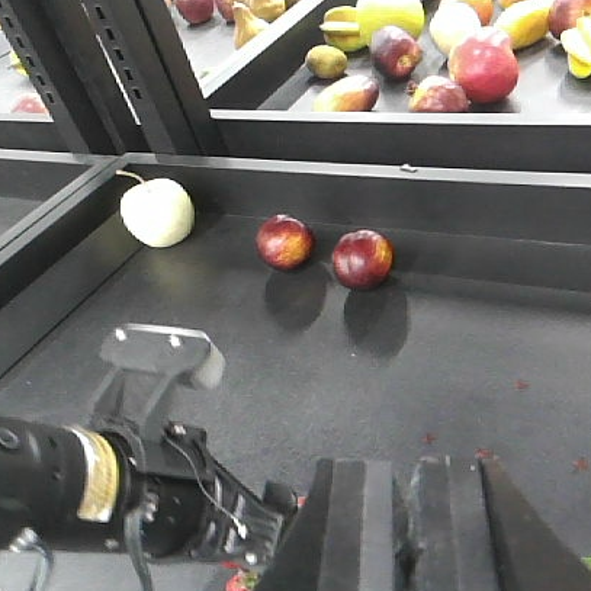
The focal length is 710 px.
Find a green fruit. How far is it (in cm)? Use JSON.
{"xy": [327, 61], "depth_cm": 117.3}
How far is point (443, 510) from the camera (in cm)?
9.8
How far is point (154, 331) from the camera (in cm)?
43.1
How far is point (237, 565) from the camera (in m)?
0.460
